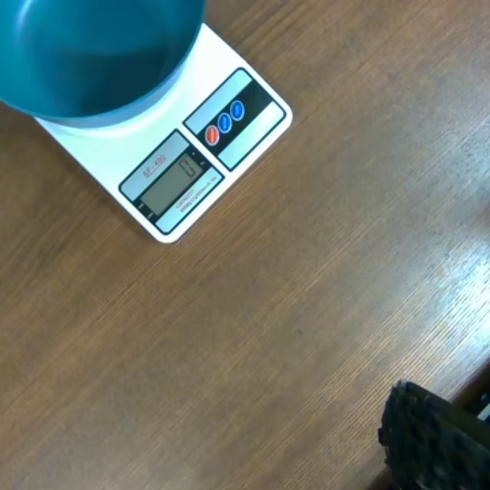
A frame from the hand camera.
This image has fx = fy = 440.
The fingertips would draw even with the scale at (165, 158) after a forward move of 10.9 in.
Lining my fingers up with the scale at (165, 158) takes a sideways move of 0.7 in to the left.
